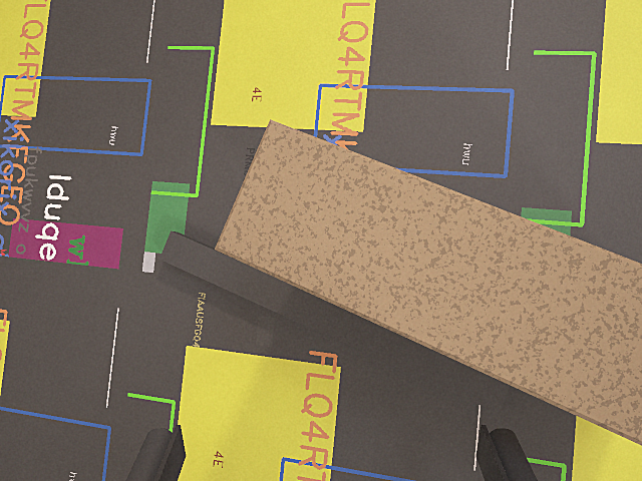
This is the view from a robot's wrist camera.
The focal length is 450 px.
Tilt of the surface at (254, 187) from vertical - 90 deg
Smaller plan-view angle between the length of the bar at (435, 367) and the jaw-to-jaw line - 23 deg
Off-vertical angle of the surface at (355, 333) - 90 deg
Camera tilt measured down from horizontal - 79 deg
